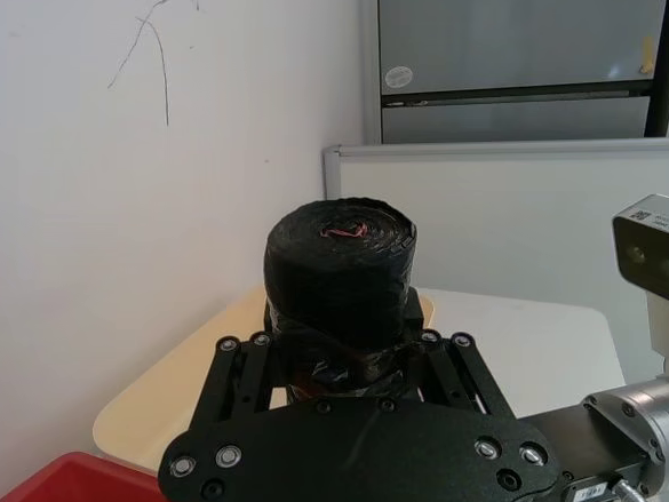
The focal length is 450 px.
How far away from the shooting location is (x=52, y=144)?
386 mm

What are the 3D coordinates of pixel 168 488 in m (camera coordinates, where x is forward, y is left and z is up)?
(0.099, 0.037, -0.053)

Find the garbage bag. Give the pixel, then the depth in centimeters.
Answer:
(339, 257), 14.3 centimeters

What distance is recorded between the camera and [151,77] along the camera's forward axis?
48.3cm

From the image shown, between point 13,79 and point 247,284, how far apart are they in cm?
43.2

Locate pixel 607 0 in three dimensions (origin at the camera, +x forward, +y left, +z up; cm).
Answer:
(100.4, -61.0, 55.9)

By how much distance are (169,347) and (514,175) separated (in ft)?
2.21

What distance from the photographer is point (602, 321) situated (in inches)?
29.65

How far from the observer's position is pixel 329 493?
0.337 feet

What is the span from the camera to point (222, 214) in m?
0.64

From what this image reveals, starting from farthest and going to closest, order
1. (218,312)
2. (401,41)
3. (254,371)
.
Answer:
(401,41) > (218,312) > (254,371)

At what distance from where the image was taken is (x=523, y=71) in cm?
109.5

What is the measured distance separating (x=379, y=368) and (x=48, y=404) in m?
0.40

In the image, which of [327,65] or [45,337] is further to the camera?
[327,65]

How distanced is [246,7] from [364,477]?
0.67m

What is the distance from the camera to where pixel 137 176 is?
1.579 feet

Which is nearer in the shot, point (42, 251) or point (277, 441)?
point (277, 441)

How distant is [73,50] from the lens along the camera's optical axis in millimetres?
395
